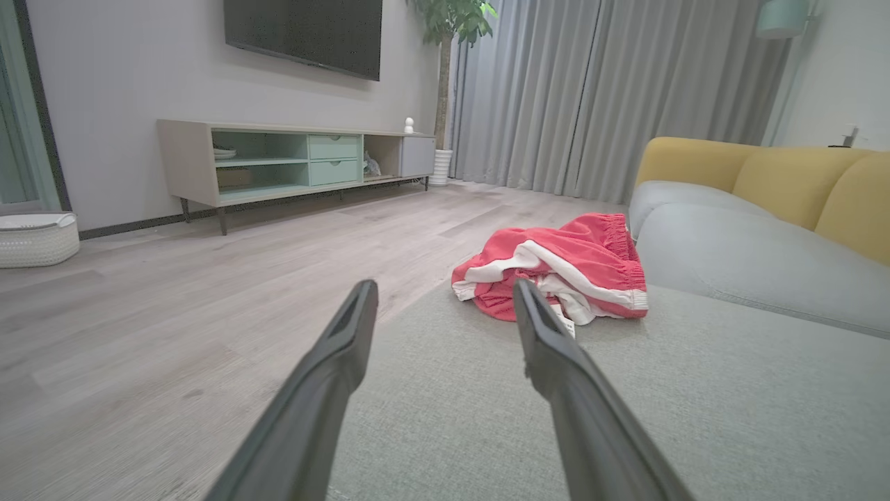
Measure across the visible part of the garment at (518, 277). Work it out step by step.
Actual span ≈ 21.4 cm
Edge pixels: (452, 286), (639, 262)
Apparent span = √((639 − 452)² + (286 − 262)²) = 189 px
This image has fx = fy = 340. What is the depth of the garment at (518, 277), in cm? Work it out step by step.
Distance = focal length × actual span ÷ apparent span = 340 × 21.4 ÷ 189 = 38.5 cm
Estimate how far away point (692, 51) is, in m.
2.916
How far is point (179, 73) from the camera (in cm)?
155.1
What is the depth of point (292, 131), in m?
1.793
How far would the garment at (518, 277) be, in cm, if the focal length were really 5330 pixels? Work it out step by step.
Distance = focal length × actual span ÷ apparent span = 5330 × 21.4 ÷ 189 = 603.5 cm
